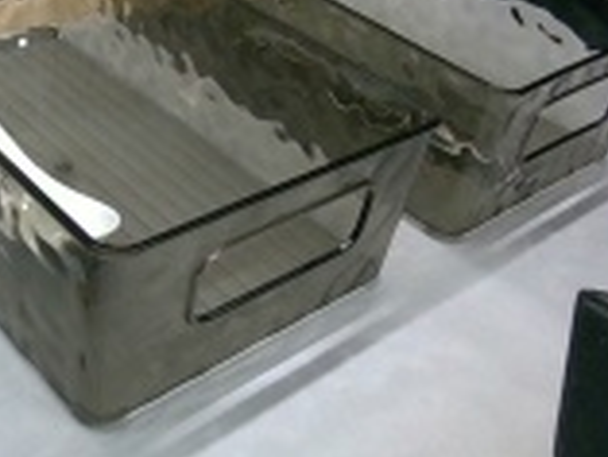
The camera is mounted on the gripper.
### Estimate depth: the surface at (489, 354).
337 millimetres.

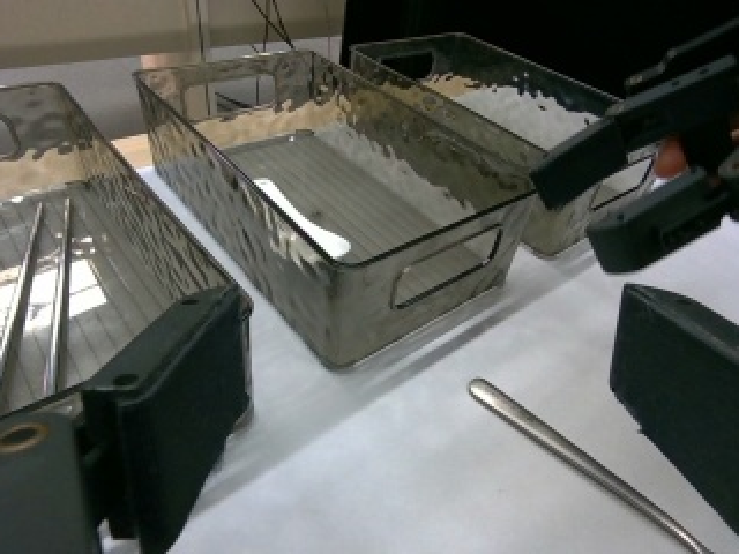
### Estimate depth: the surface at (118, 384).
68 millimetres.

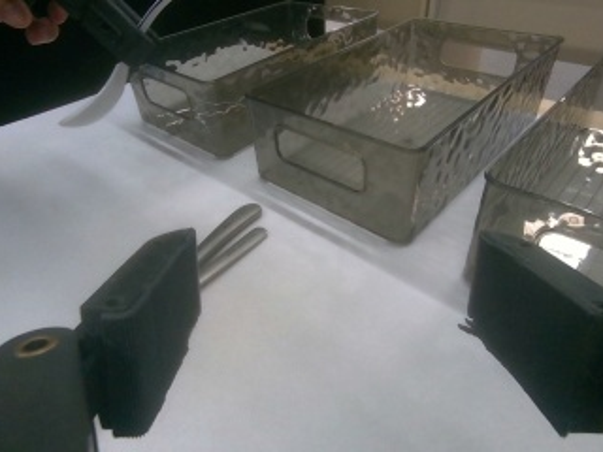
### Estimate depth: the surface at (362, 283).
263 millimetres.

